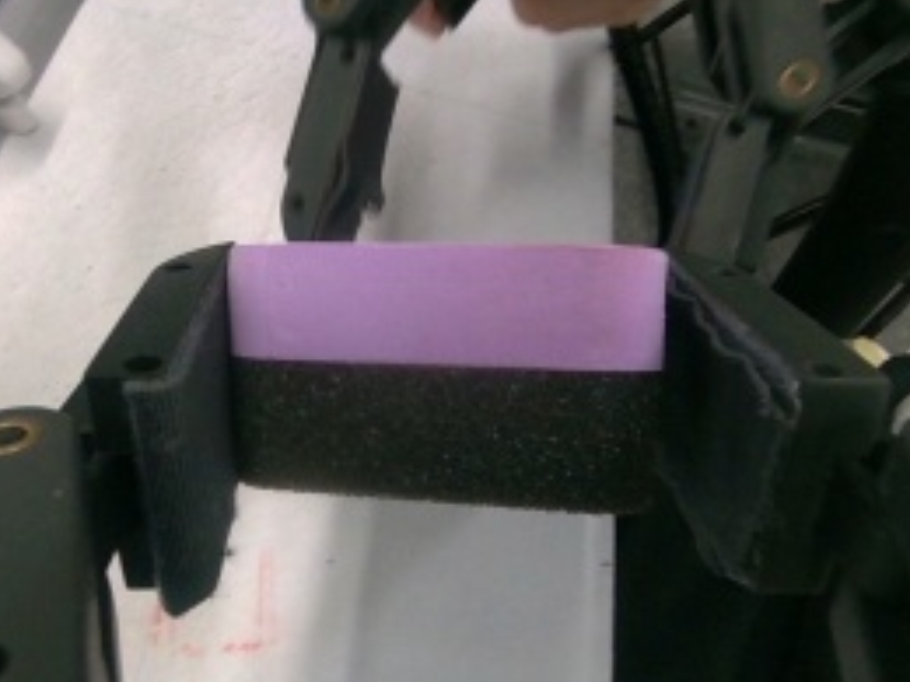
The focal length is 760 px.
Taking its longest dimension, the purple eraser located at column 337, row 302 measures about 0.055m.
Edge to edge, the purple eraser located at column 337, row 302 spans 0.015m.
